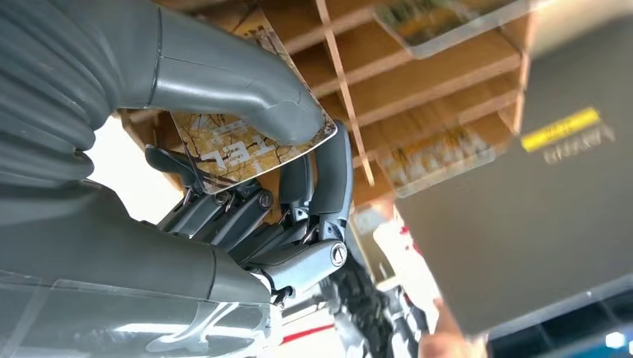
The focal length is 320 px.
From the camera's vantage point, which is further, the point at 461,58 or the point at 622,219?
the point at 622,219

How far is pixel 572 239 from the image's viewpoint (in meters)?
0.253

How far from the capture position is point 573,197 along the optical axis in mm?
268

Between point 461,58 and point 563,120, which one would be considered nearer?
point 461,58

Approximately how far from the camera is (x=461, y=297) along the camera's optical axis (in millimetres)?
261

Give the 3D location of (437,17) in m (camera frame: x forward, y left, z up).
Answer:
(0.148, -0.056, 0.077)

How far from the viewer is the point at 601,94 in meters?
0.308

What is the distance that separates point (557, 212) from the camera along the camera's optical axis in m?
0.267

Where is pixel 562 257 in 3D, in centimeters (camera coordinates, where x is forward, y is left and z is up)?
(24.8, -19.2, -5.8)

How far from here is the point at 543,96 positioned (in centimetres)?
33.0

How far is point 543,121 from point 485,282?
176 mm

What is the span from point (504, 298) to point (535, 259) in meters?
0.041

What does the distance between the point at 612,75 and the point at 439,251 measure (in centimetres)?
24.8

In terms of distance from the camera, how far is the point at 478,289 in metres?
0.259

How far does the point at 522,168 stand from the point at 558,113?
0.074 metres

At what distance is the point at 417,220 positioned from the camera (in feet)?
1.020

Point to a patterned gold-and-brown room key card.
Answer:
(239, 145)
